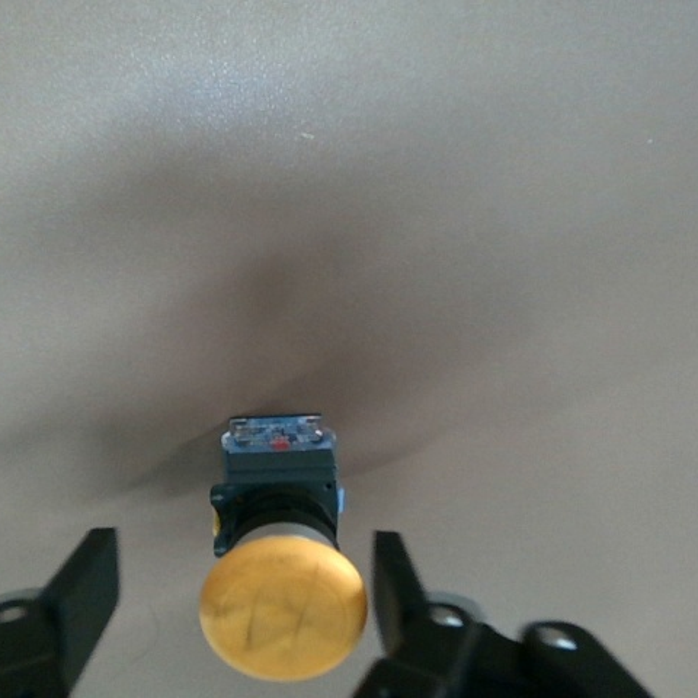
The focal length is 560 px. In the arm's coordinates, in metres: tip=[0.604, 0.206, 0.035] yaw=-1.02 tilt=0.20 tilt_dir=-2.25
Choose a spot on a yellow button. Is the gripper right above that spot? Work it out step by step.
Yellow button: at (285, 599)
Where the gripper would land: (250, 556)
Offset right in the image ≈ 0.007 m
Offset up in the image ≈ 0.018 m, ignoring height (the point only appears below the landing spot because of the viewpoint)
Image right, in the arm's axes = (cos(yaw), sin(yaw)) = (cos(-1.02), sin(-1.02)) = (0.523, -0.852)
Image up, in the arm's axes = (-sin(yaw), cos(yaw)) = (0.852, 0.523)
Move = offset right × image right + offset up × image up = 0.007 × (0.523, -0.852) + 0.018 × (0.852, 0.523) = (0.019, 0.003) m
Goal = tip + move = (0.604, 0.206) + (0.019, 0.003) = (0.623, 0.209) m
Distance to move = √(0.019² + 0.003²) = 0.019 m
Lined up (within 0.02 m)? 0.019 < 0.02, so yes
